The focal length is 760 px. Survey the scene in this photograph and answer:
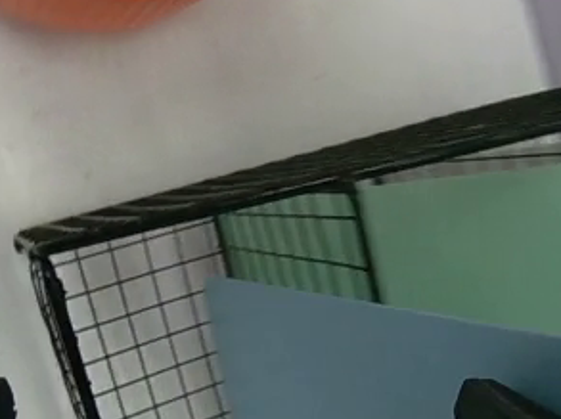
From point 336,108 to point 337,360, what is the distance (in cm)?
17.7

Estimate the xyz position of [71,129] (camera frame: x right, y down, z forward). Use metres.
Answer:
(-0.086, -0.033, 0.309)

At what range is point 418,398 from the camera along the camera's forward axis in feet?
0.553

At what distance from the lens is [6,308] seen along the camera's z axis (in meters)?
0.299

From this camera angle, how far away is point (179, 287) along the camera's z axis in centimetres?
32.7

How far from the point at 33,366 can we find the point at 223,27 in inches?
6.52

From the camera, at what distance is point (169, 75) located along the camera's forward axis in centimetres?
32.6

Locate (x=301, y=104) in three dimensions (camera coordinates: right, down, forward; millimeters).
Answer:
(9, -47, 349)

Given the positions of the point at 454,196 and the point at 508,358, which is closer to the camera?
the point at 508,358

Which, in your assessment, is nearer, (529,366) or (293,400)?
(529,366)

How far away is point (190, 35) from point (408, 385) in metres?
0.207

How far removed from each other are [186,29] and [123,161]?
0.207 feet

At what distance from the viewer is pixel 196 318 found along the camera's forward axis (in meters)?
0.330

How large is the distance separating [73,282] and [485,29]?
0.235m

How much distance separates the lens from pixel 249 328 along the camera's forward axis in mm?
263

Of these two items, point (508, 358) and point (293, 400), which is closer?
point (508, 358)

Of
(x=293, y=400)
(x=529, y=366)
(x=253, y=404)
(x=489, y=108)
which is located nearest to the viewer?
(x=529, y=366)

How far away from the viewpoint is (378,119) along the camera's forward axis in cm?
36.5

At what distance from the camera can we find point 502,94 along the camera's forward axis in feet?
1.285

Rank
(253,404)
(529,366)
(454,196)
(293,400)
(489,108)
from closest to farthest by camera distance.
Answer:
(529,366) < (454,196) < (293,400) < (253,404) < (489,108)

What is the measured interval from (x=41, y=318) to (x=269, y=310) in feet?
0.372

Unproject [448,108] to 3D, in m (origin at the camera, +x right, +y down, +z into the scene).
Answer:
(0.082, -0.049, 0.380)

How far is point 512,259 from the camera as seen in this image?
0.176 meters
